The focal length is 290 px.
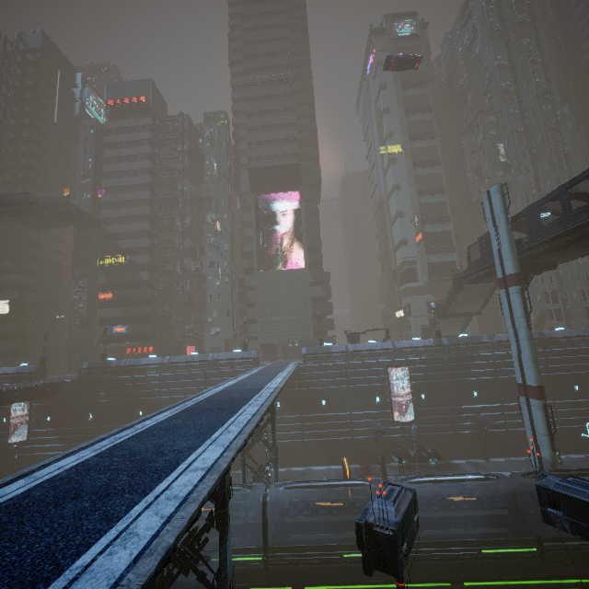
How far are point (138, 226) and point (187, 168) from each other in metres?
14.8

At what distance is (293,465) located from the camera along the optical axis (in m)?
35.6

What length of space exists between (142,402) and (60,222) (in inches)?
1439

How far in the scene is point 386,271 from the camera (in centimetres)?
7206

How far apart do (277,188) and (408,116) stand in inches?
1284

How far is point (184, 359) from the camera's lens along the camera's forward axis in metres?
39.0

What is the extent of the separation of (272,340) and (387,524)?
135 feet

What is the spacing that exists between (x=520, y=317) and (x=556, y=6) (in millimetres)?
96147

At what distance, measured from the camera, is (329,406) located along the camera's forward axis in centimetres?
3644

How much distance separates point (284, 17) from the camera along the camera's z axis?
2194 inches

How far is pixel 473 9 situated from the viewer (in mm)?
62375

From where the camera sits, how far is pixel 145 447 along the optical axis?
8.07 meters

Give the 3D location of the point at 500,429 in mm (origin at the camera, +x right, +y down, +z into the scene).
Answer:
(24293, 15923, 34781)

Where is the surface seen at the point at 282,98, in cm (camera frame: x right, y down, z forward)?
(-208, -3547, 5316)

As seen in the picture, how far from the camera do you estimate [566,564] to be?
19328mm

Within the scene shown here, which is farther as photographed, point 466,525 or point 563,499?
point 466,525

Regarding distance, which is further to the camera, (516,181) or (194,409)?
(516,181)

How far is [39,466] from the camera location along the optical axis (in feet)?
23.4

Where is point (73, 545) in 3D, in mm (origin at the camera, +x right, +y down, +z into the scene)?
(-3047, 3453, 4055)

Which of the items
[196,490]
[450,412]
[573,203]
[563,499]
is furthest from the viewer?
[573,203]

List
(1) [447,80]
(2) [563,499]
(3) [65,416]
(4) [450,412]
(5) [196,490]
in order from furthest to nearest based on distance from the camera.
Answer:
(1) [447,80] → (3) [65,416] → (4) [450,412] → (2) [563,499] → (5) [196,490]

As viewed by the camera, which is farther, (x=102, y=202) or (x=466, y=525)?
(x=102, y=202)

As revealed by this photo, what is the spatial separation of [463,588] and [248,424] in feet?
66.5
